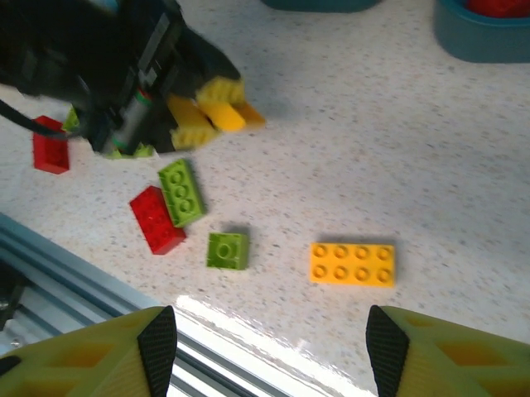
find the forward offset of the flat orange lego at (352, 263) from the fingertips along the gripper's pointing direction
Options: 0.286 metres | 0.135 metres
0.135 metres
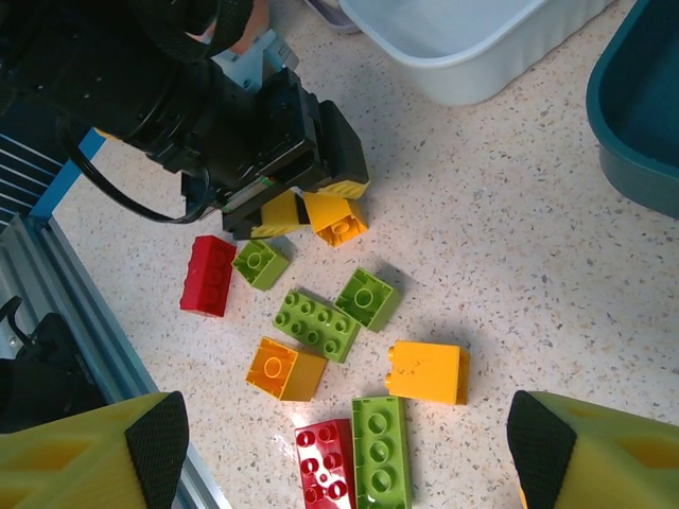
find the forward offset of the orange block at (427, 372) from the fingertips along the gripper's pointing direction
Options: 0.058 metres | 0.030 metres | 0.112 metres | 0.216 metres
0.112 metres
